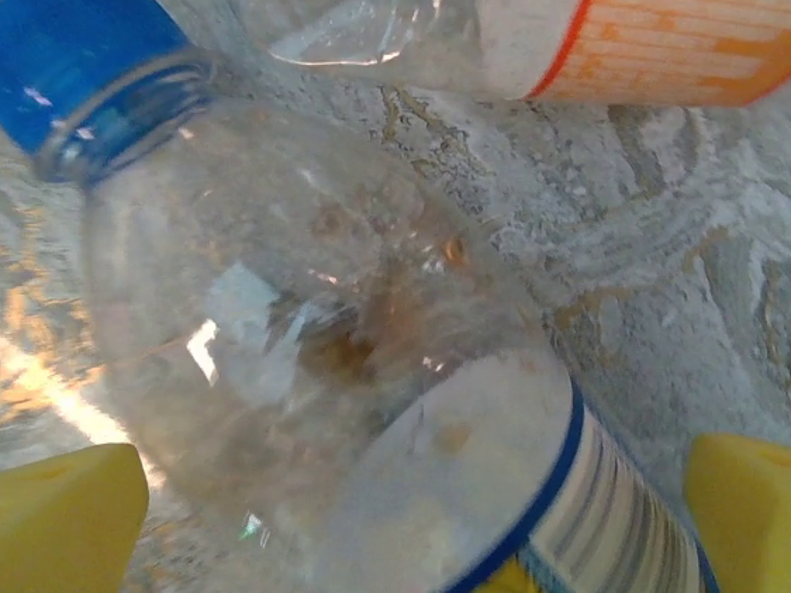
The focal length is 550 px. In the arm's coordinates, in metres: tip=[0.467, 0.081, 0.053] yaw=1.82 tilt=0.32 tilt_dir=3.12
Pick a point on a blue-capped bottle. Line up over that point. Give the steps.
Blue-capped bottle: pixel (337, 371)
Where the gripper would land: (414, 463)
Gap right in the image ≈ -0.015 m
Gap up in the image ≈ 0.007 m
Image right, in the arm's axes = (cos(yaw), sin(yaw)) = (cos(1.82), sin(1.82)) = (-0.247, 0.969)
Image up, in the arm's axes = (-sin(yaw), cos(yaw)) = (-0.969, -0.247)
Move = gap right × image right + gap up × image up = -0.015 × (-0.247, 0.969) + 0.007 × (-0.969, -0.247) = (-0.003, -0.016) m
Target = tip + move = (0.467, 0.081) + (-0.003, -0.016) = (0.464, 0.065) m
Distance to move = √((-0.003)² + (-0.016)²) = 0.016 m
Lined up before the move (within 0.02 m)? 0.016 < 0.02, so yes
